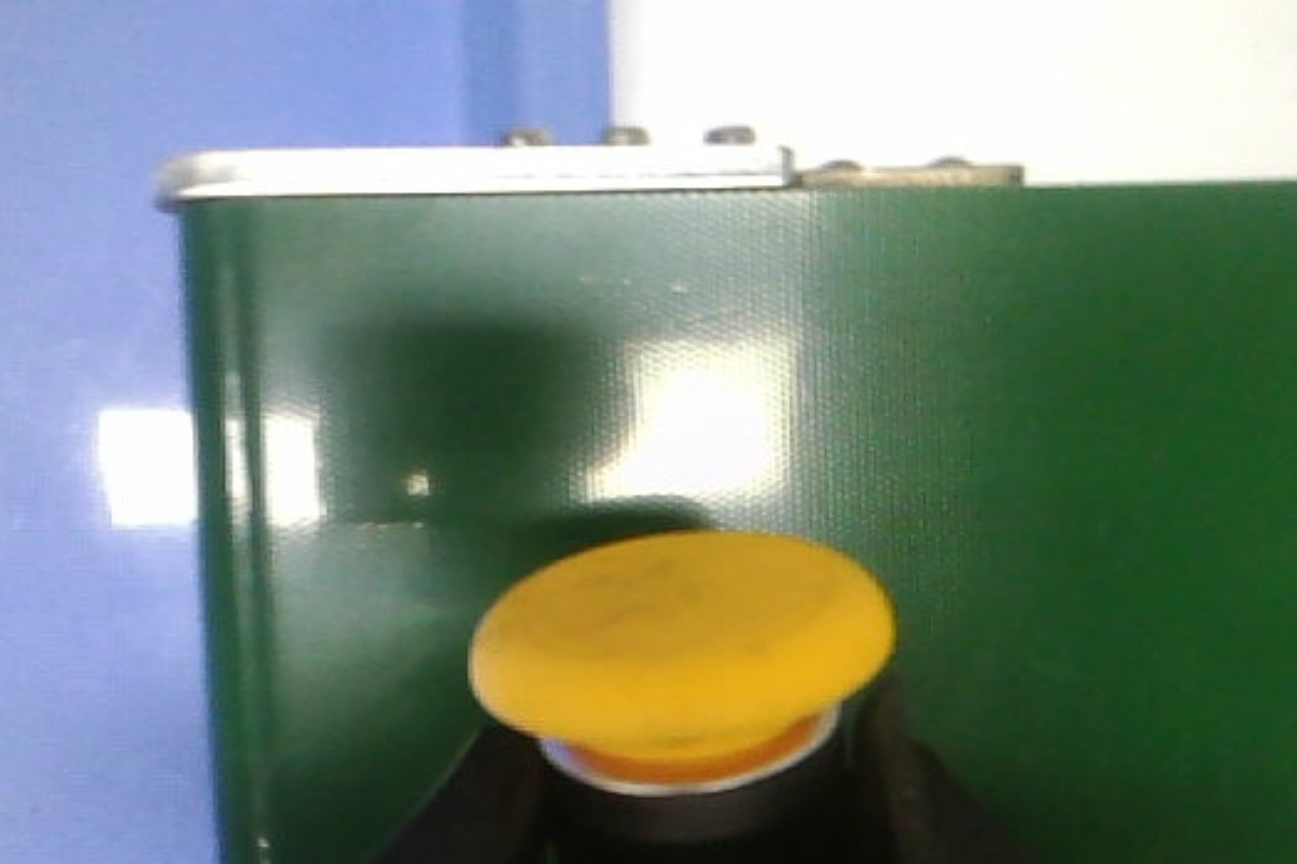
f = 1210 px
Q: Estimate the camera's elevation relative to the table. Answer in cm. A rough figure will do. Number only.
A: 22
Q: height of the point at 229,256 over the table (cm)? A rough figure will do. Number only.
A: 7
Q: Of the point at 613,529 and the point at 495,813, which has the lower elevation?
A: point at 613,529
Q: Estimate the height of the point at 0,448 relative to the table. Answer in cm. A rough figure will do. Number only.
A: 0
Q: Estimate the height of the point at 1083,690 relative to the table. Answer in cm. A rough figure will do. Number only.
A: 6
